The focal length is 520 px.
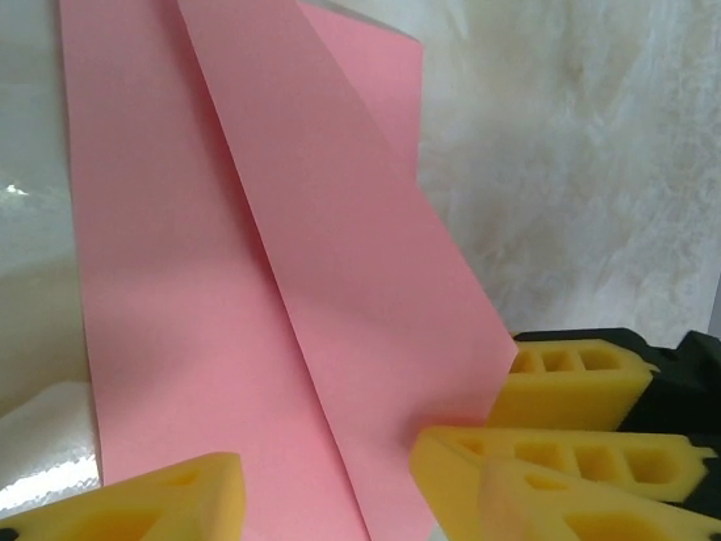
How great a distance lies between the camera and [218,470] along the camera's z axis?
81 mm

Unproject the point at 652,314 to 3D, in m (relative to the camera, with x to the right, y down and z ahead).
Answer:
(0.206, 0.031, 0.363)

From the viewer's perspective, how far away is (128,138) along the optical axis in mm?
98

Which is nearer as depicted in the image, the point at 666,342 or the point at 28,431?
the point at 28,431

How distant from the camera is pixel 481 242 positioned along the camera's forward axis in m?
0.189

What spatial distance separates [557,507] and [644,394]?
69mm

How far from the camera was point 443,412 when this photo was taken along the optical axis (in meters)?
0.125

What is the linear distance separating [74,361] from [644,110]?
0.295 meters

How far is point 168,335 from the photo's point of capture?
4.33 inches

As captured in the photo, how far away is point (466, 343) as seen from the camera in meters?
0.121

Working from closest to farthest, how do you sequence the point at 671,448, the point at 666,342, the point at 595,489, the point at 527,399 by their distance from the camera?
the point at 595,489, the point at 671,448, the point at 527,399, the point at 666,342

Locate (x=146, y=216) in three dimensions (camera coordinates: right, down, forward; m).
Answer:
(-0.042, -0.011, 0.102)

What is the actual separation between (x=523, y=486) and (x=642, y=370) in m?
0.067

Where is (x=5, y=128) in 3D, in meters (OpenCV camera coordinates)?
(-0.058, -0.023, 0.084)

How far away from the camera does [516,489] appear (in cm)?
7.5

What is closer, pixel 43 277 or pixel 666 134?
pixel 43 277

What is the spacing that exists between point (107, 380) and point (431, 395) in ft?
0.237

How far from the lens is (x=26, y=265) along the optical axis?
0.293ft

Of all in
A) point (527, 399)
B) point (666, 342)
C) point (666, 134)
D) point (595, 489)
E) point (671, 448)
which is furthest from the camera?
point (666, 342)

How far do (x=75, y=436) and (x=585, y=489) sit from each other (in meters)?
0.093

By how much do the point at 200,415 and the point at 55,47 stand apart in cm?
7.9

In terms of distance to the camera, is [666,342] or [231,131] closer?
[231,131]

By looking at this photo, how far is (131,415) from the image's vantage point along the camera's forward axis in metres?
0.107
